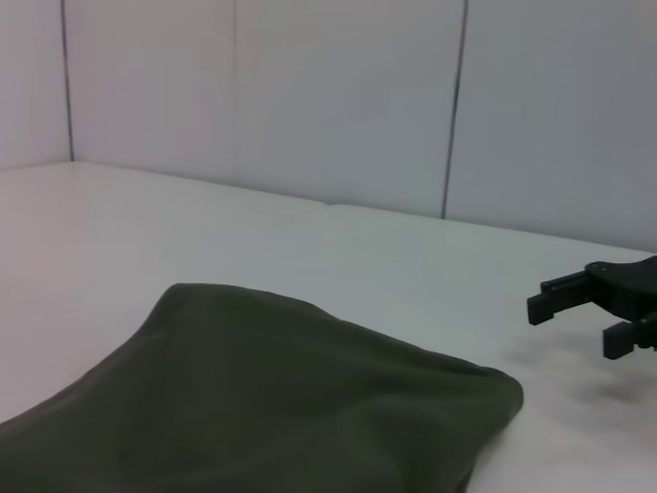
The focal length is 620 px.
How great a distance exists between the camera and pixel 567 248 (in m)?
0.79

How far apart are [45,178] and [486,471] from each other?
968 mm

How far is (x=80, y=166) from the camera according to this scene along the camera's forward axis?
1.21 m

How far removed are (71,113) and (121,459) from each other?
1.05 metres

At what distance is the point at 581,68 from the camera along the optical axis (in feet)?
2.59

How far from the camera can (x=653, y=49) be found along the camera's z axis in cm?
74.8

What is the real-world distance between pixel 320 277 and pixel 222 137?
52.8cm

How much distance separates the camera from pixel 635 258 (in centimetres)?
76.1

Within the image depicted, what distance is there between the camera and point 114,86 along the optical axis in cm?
117.7

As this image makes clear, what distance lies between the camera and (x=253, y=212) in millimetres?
926

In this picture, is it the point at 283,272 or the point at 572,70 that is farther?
the point at 572,70

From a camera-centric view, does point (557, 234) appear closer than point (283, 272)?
No

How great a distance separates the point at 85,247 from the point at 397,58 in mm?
501

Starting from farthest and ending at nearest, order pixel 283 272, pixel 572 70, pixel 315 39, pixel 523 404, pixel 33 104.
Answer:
pixel 33 104 > pixel 315 39 > pixel 572 70 > pixel 283 272 > pixel 523 404

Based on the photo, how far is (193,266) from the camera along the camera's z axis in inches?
26.39

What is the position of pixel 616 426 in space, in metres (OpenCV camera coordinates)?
(0.184, 0.110, 0.395)

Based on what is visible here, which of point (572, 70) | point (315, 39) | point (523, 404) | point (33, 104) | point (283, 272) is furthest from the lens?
point (33, 104)

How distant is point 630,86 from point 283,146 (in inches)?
20.24

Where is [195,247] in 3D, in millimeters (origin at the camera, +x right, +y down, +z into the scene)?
(-149, -4, 740)

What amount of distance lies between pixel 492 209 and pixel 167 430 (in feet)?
2.11

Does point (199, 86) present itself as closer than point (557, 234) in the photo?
No

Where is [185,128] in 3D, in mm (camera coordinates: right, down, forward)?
(-244, -218, 1127)

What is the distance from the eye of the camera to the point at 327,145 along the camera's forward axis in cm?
99.6
